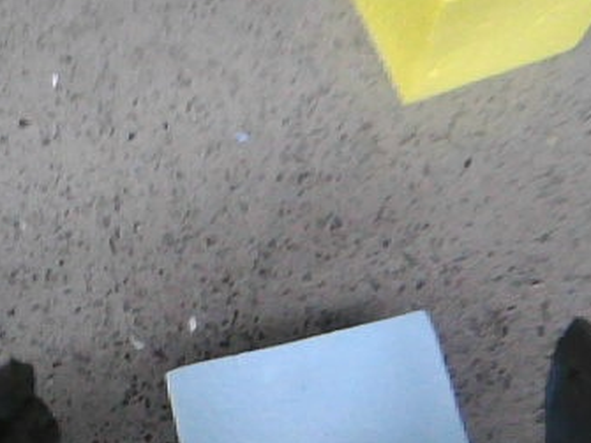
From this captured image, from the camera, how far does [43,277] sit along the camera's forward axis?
245mm

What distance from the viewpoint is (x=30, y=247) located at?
0.248 meters

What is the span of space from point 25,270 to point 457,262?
12.4 cm

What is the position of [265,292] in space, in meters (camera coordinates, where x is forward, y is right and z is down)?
(0.248, -0.009, 0.020)

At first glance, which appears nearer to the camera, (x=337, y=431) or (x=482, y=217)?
(x=337, y=431)

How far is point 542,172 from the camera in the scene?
0.872ft

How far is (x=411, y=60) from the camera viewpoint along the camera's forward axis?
0.826 feet

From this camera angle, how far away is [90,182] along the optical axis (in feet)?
0.839

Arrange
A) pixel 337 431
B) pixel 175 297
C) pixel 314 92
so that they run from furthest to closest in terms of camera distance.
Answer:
pixel 314 92 > pixel 175 297 > pixel 337 431

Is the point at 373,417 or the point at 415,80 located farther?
the point at 415,80

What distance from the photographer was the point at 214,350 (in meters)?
0.241

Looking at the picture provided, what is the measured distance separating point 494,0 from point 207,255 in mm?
105

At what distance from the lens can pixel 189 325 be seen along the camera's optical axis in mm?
243

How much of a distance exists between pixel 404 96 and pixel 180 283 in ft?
0.295

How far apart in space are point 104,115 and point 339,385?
125 millimetres

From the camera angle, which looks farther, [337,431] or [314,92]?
[314,92]

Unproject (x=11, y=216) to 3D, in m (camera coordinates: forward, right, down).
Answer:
(0.251, -0.081, -0.001)

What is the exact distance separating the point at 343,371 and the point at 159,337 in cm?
7.7

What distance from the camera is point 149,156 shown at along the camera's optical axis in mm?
260

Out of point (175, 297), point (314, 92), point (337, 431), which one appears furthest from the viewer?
point (314, 92)

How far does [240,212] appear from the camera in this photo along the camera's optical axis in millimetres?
255

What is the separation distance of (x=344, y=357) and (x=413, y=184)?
9.2 centimetres

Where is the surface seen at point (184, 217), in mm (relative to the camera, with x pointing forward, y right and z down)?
(254, -32, -1)
